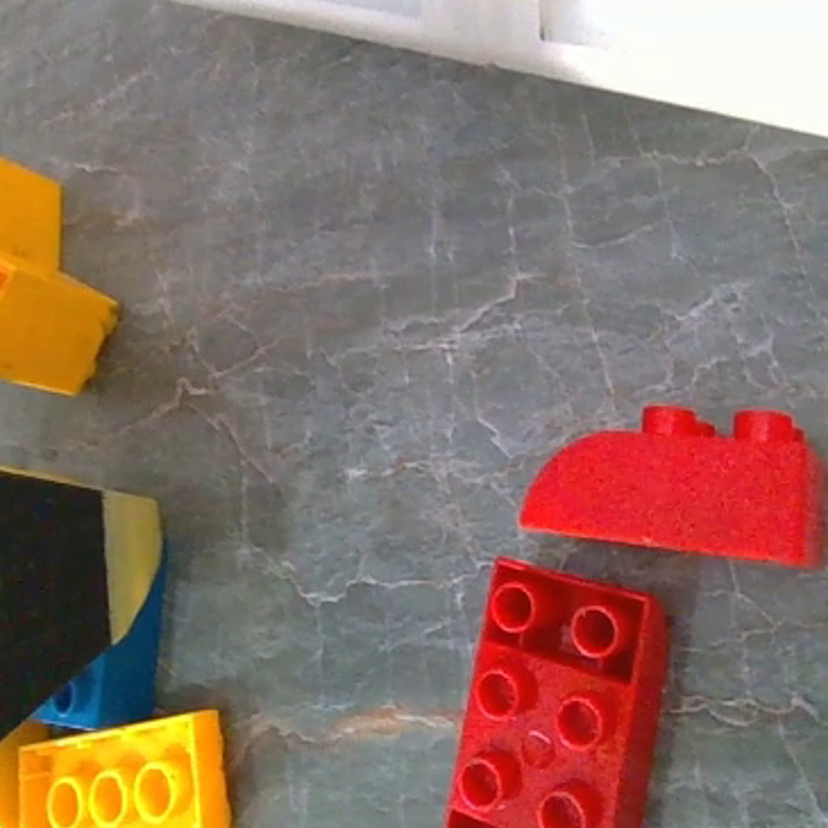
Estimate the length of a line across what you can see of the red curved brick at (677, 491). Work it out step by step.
Actual size ≈ 2.5 cm
Edge pixels: (670, 549), (688, 409)
Size in pixels = sqrt((688 - 670)^2 + (549 - 409)^2) = 141 px
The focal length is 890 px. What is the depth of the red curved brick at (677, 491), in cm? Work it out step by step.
Distance = focal length * actual size / size in pixels = 890 * 2.5 / 141 = 15.8 cm
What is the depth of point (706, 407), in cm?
18.0
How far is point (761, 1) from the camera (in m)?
0.15
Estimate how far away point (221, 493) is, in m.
0.24
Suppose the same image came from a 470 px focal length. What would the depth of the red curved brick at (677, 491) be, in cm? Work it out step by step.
Distance = focal length * actual size / size in pixels = 470 * 2.5 / 141 = 8.3 cm
